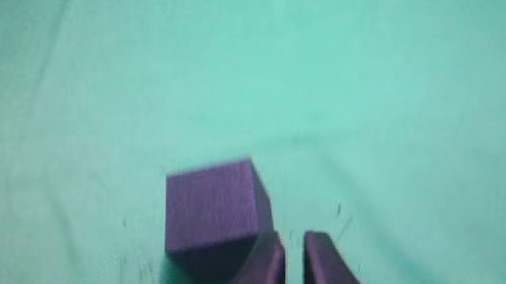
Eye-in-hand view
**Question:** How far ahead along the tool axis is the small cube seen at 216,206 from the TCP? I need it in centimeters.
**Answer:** Roughly 15.6 centimeters ahead of the tips.

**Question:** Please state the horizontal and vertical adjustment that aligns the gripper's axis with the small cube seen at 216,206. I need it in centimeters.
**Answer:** Go 4.1 centimeters to the left and 9.8 centimeters down.

